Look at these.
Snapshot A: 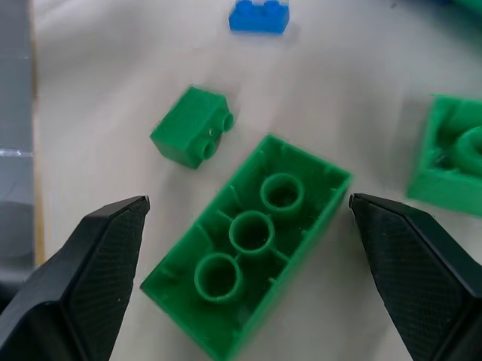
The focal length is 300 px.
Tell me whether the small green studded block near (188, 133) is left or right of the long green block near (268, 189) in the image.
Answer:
left
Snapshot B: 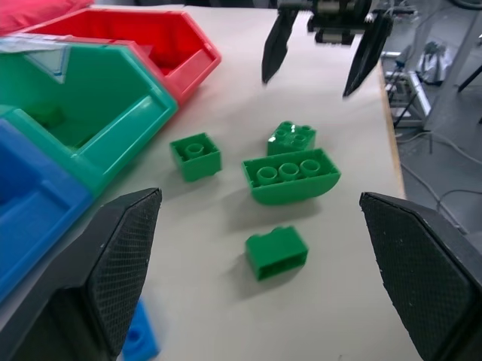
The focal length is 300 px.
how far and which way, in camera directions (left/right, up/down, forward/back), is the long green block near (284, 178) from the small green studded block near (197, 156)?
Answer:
6.4 centimeters right / 1.8 centimeters down / 2.4 centimeters back
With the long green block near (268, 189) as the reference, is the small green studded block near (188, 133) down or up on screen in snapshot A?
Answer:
up
